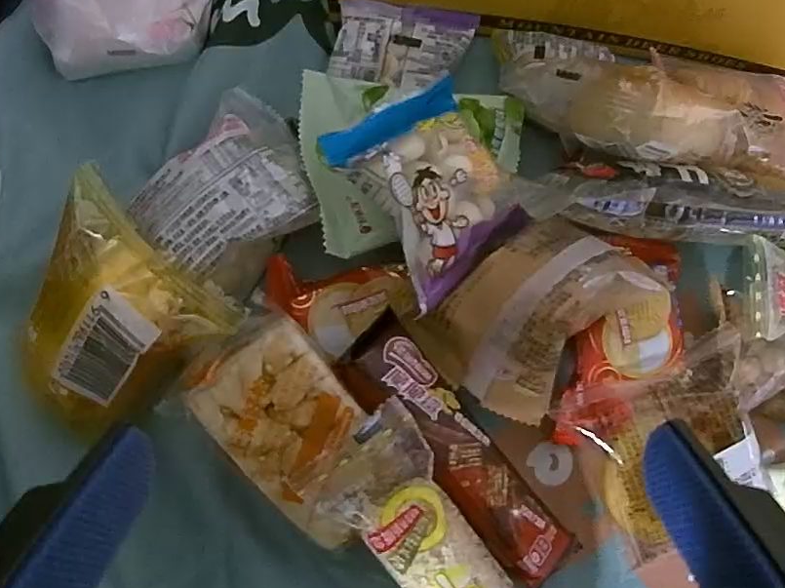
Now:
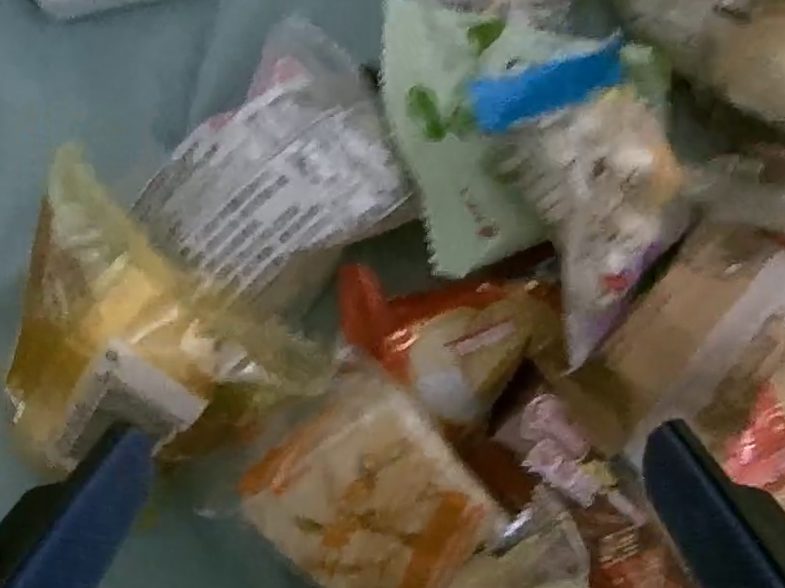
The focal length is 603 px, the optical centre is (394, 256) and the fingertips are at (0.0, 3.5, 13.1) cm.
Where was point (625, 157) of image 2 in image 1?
[448, 164]
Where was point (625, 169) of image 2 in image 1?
[449, 172]
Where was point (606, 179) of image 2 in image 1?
[438, 185]
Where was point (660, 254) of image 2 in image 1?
[487, 238]
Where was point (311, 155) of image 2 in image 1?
[244, 178]
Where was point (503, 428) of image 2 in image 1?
[366, 354]
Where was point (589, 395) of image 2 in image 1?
[434, 339]
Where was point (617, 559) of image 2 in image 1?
[463, 465]
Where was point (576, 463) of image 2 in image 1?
[425, 387]
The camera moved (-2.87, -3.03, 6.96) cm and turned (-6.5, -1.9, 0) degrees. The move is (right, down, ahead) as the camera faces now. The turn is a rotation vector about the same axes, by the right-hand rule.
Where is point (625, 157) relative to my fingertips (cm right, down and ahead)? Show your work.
Match in image 1: (448, 164)
Lens distortion: too large to triangulate
Depth ≈ 14.0 cm
Right of the camera ≈ 5.7 cm
Down from the camera ≈ -2.4 cm
Offset = (right, down, depth) − fingertips = (5.7, -2.4, 14.0) − (0.0, 3.5, 13.1) = (5.7, -5.9, 0.9) cm
Would the fingertips close on that exact spot? no
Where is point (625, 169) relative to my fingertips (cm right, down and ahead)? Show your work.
Match in image 1: (449, 172)
Lens distortion: too large to triangulate
Depth ≈ 14.0 cm
Right of the camera ≈ 5.7 cm
Down from the camera ≈ -2.2 cm
Offset = (right, down, depth) − fingertips = (5.7, -2.2, 14.0) − (0.0, 3.5, 13.1) = (5.7, -5.7, 0.9) cm
Would the fingertips close on that exact spot? no
